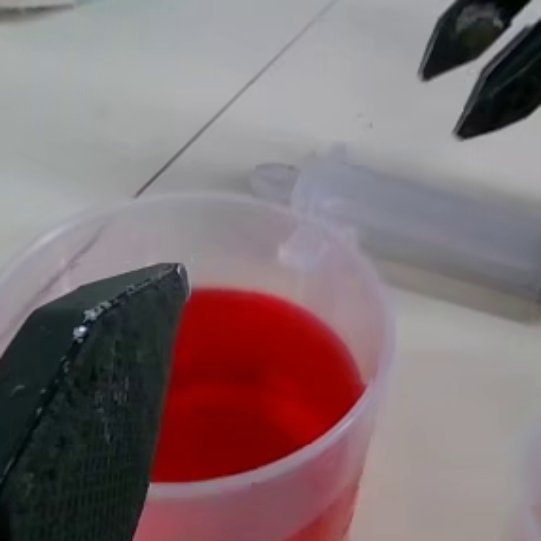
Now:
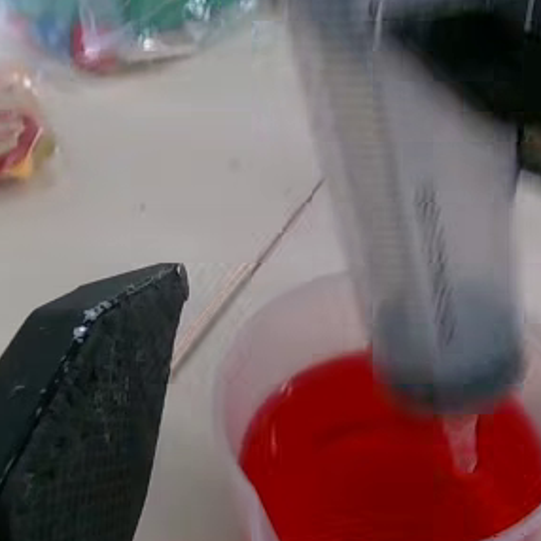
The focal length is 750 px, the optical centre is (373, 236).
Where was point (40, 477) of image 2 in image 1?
on the gripper
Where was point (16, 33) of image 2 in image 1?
out of view
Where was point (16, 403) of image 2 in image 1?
on the gripper
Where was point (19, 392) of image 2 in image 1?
on the gripper
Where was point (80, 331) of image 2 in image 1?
on the gripper
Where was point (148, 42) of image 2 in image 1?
out of view
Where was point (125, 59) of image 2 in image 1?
out of view
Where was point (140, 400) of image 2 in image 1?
on the gripper
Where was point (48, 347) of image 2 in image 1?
on the gripper
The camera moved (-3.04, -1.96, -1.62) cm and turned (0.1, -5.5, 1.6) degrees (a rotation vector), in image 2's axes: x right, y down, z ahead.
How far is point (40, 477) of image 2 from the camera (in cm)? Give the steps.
Same point in image 1: it moves with the camera, so can't triangulate
Depth: about 6.2 cm
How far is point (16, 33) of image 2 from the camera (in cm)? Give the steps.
Same point in image 1: out of view, so can't triangulate
Depth: about 54.0 cm
